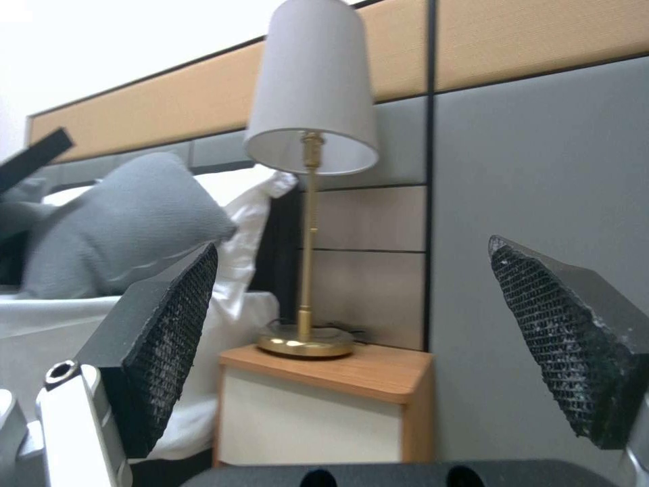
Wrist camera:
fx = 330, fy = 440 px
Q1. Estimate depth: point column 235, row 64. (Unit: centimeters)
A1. 106 cm

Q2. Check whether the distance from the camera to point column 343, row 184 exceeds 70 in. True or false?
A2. False

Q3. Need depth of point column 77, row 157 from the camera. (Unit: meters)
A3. 1.48 m

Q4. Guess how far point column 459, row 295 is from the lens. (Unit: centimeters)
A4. 70 cm

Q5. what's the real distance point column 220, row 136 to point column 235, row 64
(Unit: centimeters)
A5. 18 cm

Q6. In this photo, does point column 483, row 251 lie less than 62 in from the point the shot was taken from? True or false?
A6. True

